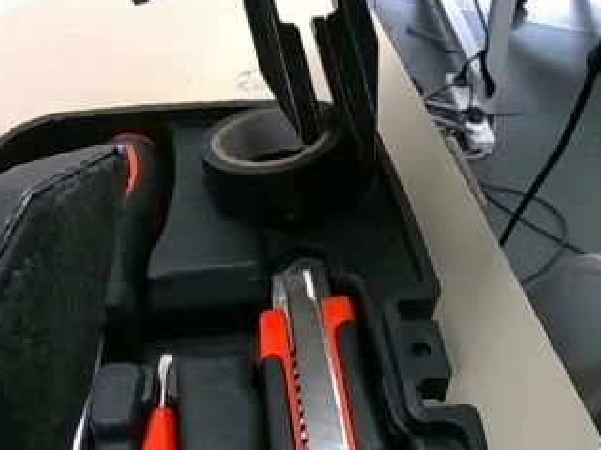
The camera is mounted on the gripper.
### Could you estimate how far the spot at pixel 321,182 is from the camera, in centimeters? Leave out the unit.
25.5

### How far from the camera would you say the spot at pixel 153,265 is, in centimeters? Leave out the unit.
23.8

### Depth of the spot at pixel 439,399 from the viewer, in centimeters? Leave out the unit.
20.6

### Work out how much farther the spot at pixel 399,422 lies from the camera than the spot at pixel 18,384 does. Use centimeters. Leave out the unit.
12.5

